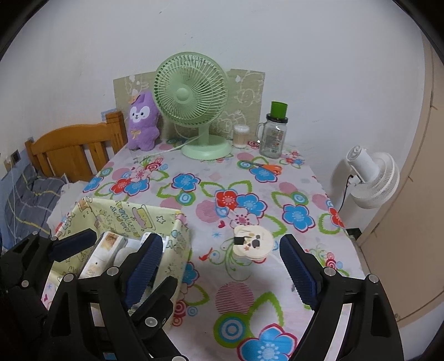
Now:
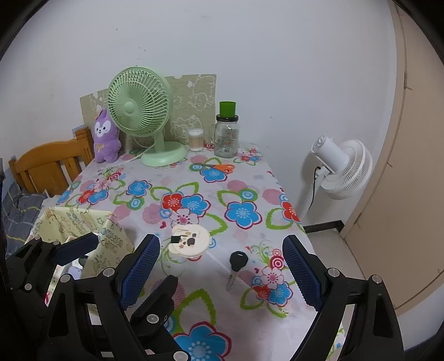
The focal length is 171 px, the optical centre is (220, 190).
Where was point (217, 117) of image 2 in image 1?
[267, 115]
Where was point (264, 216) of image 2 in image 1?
[317, 221]
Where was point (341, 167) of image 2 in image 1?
[372, 177]
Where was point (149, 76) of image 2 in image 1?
[208, 64]
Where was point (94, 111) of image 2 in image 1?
[128, 95]
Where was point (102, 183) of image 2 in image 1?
[139, 172]
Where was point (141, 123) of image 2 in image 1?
[194, 113]
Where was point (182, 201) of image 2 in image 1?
[237, 199]
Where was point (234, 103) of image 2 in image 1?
[285, 105]
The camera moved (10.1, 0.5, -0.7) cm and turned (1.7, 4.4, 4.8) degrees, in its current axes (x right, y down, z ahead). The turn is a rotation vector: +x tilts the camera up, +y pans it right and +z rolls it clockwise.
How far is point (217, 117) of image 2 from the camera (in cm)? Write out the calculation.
In image 1: (267, 115)
Lens distortion: too large to triangulate
Depth ≈ 50.3 cm
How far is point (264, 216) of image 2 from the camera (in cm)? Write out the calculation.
In image 1: (317, 221)
Lens distortion: too large to triangulate
Depth ≈ 35.7 cm
